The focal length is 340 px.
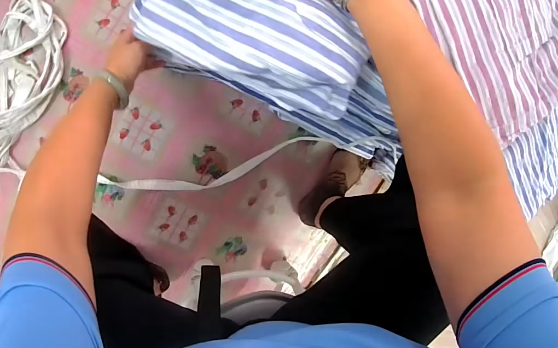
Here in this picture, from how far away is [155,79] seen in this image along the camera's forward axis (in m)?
0.551

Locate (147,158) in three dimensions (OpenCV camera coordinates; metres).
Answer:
(-0.249, -0.028, 0.602)

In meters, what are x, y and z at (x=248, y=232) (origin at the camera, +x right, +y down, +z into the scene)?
(-0.067, 0.130, 0.732)

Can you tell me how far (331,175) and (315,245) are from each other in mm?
228

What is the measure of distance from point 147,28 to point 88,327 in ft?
0.900

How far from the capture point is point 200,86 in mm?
588

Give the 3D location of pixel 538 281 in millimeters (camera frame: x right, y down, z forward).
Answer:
(177, 75, 170)

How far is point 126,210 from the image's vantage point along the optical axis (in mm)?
619

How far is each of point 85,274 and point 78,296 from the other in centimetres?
5.0

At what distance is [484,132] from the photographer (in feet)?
0.770

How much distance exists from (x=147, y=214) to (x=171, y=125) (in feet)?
0.624

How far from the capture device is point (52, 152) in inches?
10.30

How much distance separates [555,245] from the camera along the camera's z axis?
51.74 inches

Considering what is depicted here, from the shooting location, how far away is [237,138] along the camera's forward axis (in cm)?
65.5

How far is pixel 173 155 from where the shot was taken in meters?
0.616

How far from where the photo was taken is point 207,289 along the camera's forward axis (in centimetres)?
48.5
